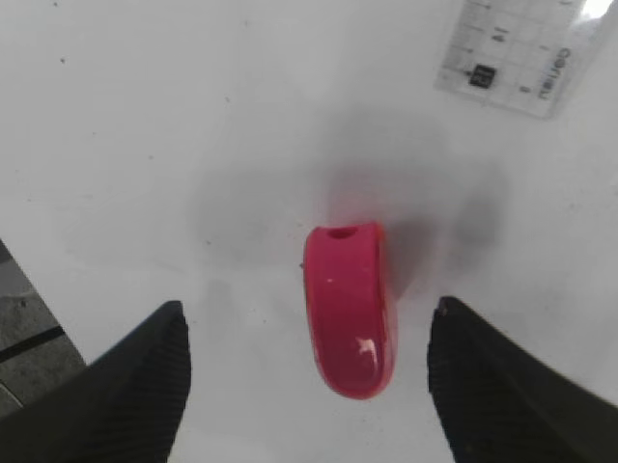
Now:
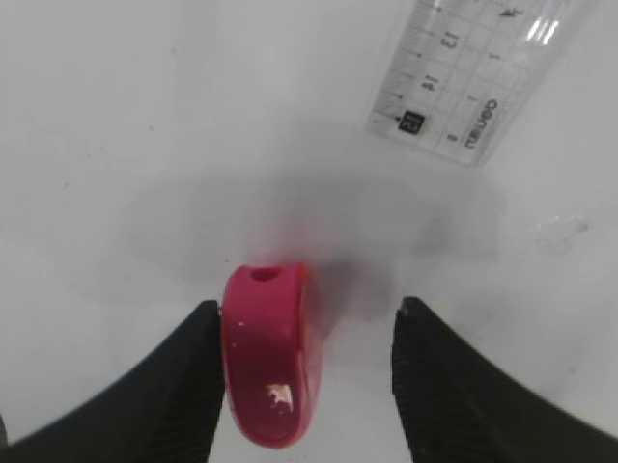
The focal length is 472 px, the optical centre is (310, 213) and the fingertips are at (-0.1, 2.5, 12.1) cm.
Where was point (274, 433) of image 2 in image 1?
[359, 385]
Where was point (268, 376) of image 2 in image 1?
[352, 332]
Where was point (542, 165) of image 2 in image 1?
out of view
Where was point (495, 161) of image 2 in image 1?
[571, 111]
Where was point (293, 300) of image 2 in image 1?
[372, 255]
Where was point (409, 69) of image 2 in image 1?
[478, 22]
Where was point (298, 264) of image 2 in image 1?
[372, 223]
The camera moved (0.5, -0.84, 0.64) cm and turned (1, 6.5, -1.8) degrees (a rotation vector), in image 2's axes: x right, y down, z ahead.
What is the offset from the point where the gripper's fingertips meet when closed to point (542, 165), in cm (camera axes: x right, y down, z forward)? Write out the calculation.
Match in image 1: out of view, so can't triangulate
Depth ≈ 11.9 cm
Right of the camera = (x - centre x) * depth / focal length = (542 - 310) * 11.9 / 472 = 5.8 cm
Down from the camera = (y - centre y) * depth / focal length = (165 - 213) * 11.9 / 472 = -1.2 cm
From the fingertips = (right, down, depth) - fingertips = (5.8, -1.2, 11.9) - (-0.1, 2.5, 12.1) = (5.9, -3.7, -0.2) cm
Would closing now pinch that exact spot? no
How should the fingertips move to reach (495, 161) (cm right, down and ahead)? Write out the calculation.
Match in image 1: (571, 111)
Lens distortion: small
Corrected for the turn = (571, 111) rotated by (-1, -6.5, 1.8) degrees = (507, 132)
Parallax in y = 132 - 161 = -29 px
Pixels from centre = 132 - 213 = -81 px
Depth = (focal length * move down - pixels from centre * move ahead) / parallax = (472 * (-0.84) - (-81) * 0.64) / (-29) = (-396.48 - (-51.84)) / (-29) = -344.64 / (-29) = 11.9 cm
Right of the camera = (x - centre x) * depth / focal length = (495 - 310) * 11.9 / 472 = 4.7 cm
Down from the camera = (y - centre y) * depth / focal length = (161 - 213) * 11.9 / 472 = -1.3 cm
From the fingertips = (right, down, depth) - fingertips = (4.7, -1.3, 11.9) - (-0.1, 2.5, 12.1) = (4.8, -3.8, -0.2) cm
Would closing now pinch that exact spot? no
